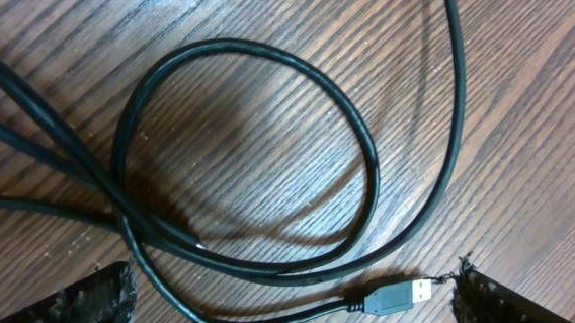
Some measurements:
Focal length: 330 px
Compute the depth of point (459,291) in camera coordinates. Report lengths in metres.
0.091
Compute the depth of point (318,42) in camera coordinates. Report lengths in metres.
0.125
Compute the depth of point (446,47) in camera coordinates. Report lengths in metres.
0.141
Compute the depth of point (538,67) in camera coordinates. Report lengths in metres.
0.158
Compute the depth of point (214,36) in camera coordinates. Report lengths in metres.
0.114
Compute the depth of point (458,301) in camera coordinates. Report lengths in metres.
0.092
